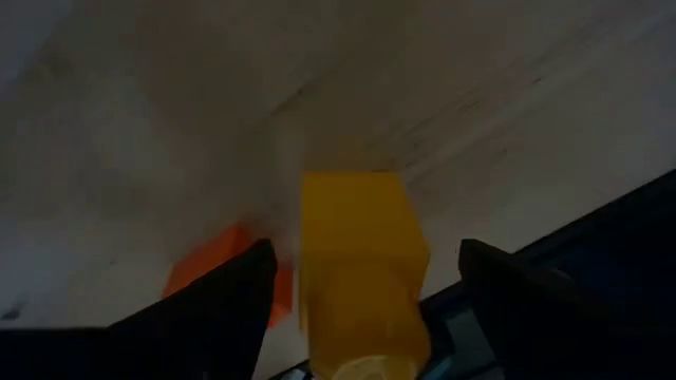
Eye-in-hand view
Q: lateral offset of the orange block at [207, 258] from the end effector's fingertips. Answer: 5.6 centimetres left.
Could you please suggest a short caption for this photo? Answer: Yellow block between dark gripper fingers
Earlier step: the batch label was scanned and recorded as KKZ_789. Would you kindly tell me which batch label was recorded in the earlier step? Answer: KKZ_789
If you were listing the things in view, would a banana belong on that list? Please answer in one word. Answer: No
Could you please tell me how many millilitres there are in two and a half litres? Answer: 2,500 millilitres
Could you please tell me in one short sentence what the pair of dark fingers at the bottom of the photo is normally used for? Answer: They are normally used for grasping and holding objects.
